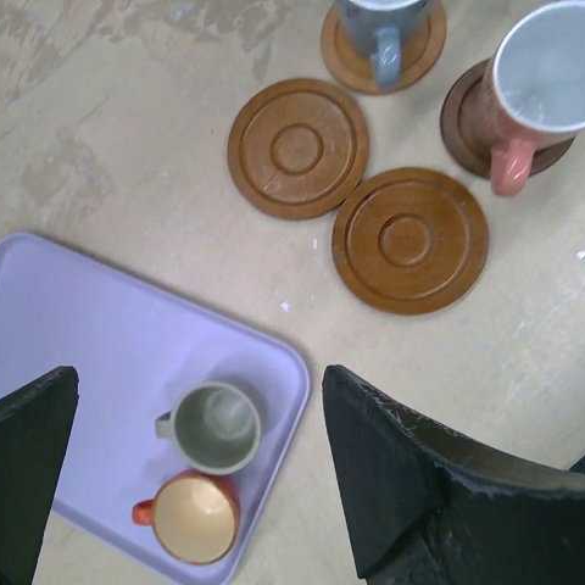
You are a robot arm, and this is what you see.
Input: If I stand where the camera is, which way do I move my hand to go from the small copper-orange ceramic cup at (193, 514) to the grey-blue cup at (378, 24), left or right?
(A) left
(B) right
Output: (B) right
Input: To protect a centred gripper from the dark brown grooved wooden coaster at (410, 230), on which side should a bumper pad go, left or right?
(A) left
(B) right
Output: (B) right
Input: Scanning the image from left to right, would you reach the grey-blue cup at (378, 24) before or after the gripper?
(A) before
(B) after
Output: (B) after
